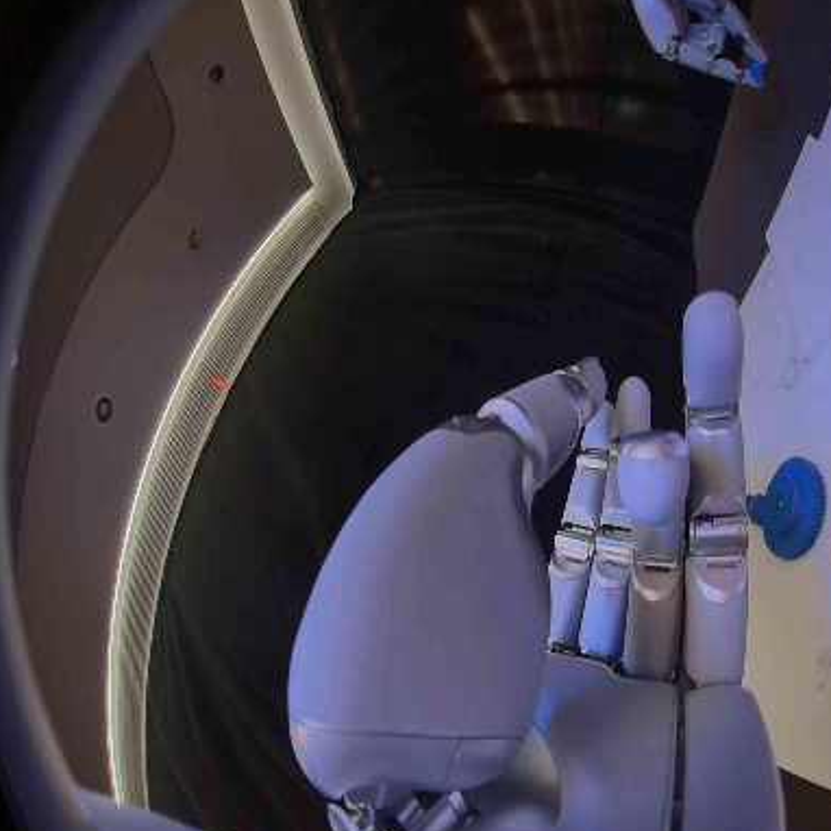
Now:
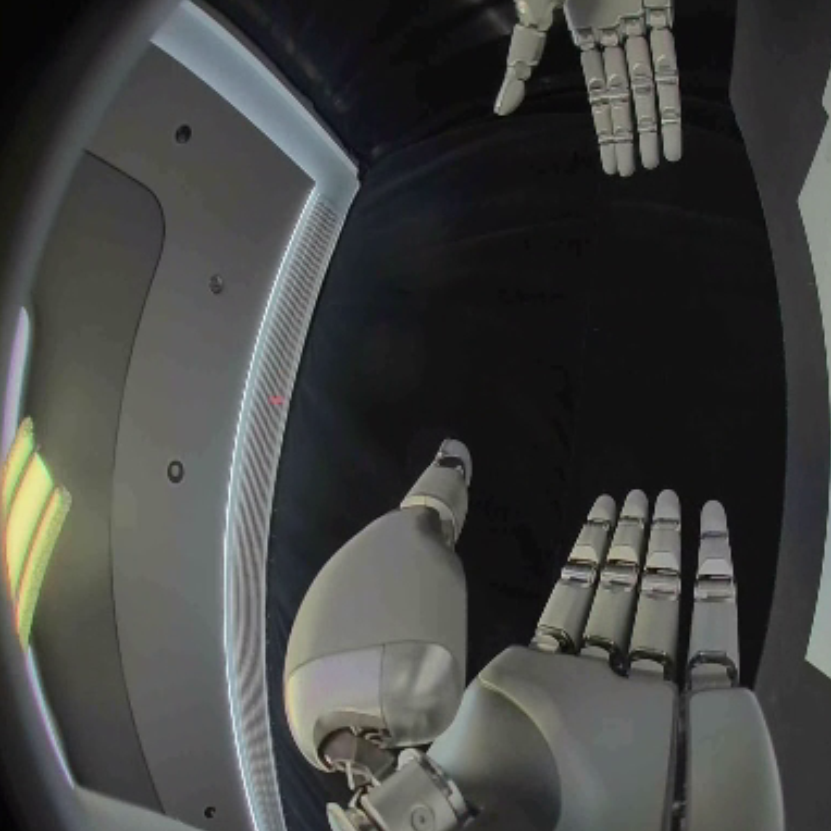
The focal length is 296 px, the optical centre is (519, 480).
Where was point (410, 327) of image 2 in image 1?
[363, 355]
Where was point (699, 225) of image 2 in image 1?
[648, 332]
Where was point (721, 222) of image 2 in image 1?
[668, 333]
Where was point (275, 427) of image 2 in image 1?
[209, 409]
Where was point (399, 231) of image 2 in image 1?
[375, 262]
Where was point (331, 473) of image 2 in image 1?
[255, 475]
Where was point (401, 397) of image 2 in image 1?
[340, 420]
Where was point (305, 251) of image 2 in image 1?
[284, 246]
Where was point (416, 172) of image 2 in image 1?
[404, 214]
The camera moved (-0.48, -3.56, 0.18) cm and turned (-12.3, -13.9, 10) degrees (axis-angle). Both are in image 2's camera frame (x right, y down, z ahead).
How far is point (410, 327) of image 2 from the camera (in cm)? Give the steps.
Same point in image 1: (363, 355)
Lens distortion: too large to triangulate
Estimated depth ≈ 79.6 cm
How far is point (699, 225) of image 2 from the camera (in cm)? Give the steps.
Same point in image 1: (648, 332)
Lens distortion: too large to triangulate
Estimated depth ≈ 53.3 cm
